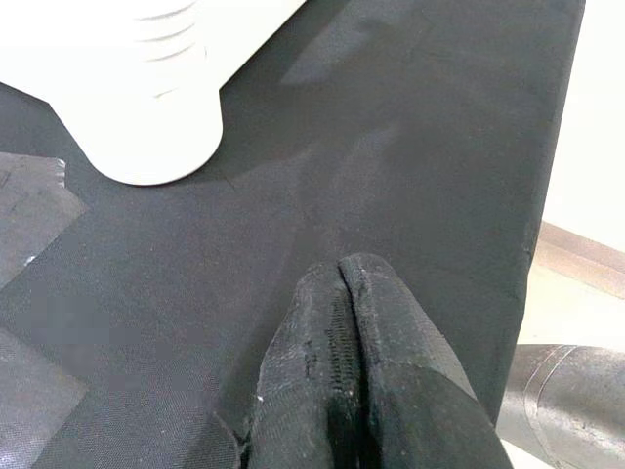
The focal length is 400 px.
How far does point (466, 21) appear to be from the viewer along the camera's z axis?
319mm

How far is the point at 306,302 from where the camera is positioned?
8.1 centimetres

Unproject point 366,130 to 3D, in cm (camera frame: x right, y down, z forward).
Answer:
(3.0, -6.5, 24.4)

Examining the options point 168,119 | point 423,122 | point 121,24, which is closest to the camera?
point 121,24

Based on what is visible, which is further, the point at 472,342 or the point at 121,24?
the point at 472,342

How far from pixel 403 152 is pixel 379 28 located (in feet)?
0.409

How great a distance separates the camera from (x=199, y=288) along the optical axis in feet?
0.598

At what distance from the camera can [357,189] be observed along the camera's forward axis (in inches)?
8.67

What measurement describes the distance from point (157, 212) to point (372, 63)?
0.590 ft

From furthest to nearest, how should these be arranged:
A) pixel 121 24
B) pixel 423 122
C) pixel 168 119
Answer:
pixel 423 122 > pixel 168 119 > pixel 121 24

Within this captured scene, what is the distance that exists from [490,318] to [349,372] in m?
0.150

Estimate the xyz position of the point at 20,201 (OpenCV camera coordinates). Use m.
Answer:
(-0.149, -0.018, 0.200)

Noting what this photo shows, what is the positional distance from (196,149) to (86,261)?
74mm

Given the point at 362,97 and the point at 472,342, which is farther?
the point at 362,97

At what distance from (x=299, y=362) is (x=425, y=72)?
0.268m

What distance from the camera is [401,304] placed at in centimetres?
7.4

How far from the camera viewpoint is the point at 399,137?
244 mm

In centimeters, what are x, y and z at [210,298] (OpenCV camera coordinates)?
(-4.8, 2.8, 18.0)

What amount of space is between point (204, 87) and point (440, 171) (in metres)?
0.137

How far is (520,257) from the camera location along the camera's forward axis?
0.679ft

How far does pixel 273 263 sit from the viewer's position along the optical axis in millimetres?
191

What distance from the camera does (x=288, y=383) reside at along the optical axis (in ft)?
0.199

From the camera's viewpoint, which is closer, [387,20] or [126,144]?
[126,144]
